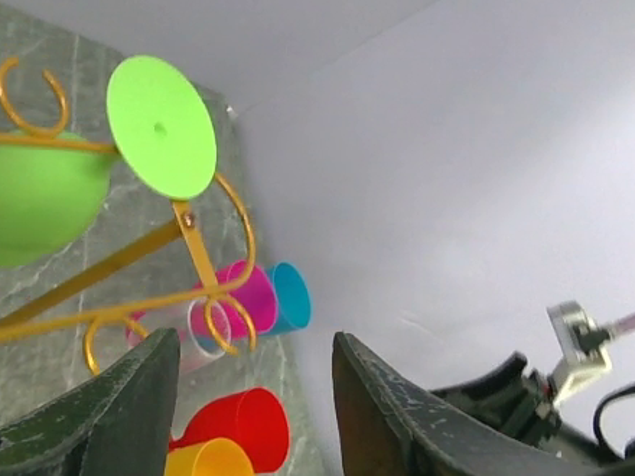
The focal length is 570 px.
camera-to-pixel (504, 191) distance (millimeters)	844
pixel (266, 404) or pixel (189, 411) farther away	pixel (189, 411)
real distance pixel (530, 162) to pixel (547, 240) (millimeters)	113
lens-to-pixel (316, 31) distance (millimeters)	903
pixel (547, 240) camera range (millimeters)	811
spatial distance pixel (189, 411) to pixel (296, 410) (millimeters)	247
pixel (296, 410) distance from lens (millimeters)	893
